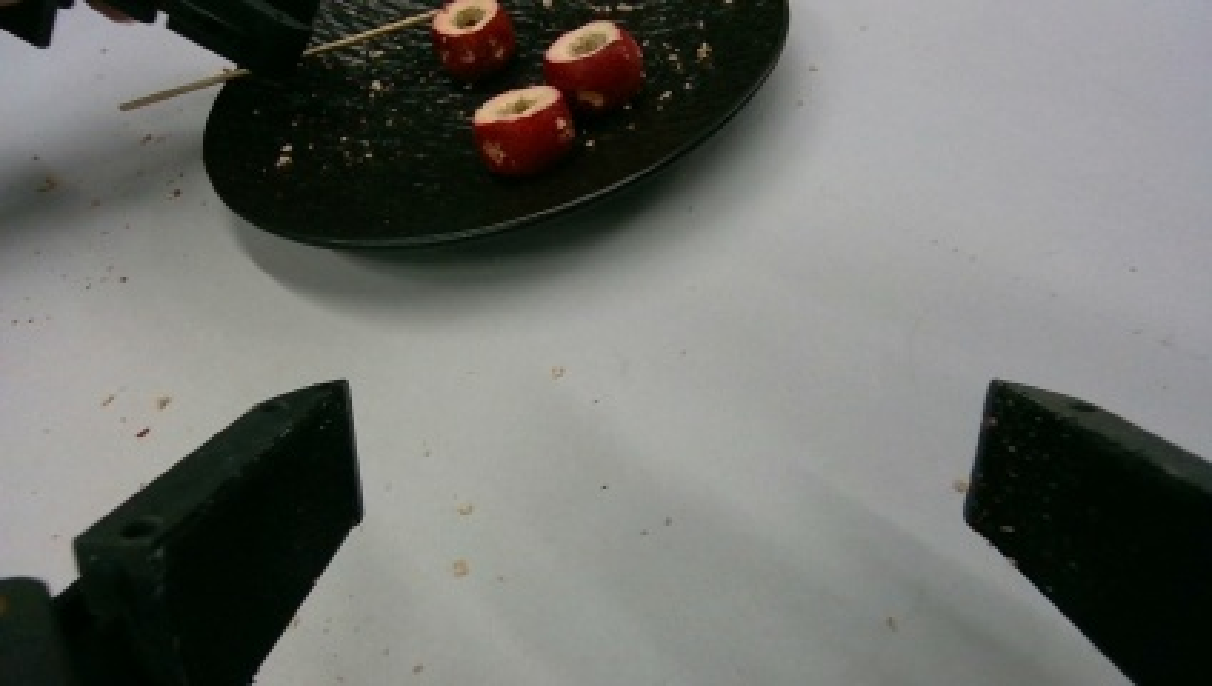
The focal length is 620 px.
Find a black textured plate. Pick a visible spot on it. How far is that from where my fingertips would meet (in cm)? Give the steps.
Where the fingertips would meet: at (653, 378), depth ≈ 11.2 cm
Black textured plate: at (341, 164), depth ≈ 20.9 cm
Ahead = object depth - fingertip depth = 20.9 - 11.2 = 9.7 cm
Right of the fingertips ≈ -9.8 cm
Down from the fingertips ≈ -6.7 cm
Distance = sqrt(ahead^2 + right^2 + down^2) = sqrt(9.7^2 + (-9.8)^2 + (-6.7)^2) = 15.3 cm
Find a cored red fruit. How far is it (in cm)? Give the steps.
Position in the image: (524, 130)
Edge pixels: (479, 143), (570, 120)
Span in the image = sqrt((570 - 479)^2 + (143 - 120)^2) = 94 px
True span ≈ 2.7 cm
Depth = focal length * true span / span in the image = 620 * 2.7 / 94 = 17.8 cm
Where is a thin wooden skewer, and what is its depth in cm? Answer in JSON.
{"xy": [313, 50], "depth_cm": 25.5}
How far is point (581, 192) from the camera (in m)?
0.162
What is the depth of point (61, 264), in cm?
22.4
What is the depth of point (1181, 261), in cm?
14.6
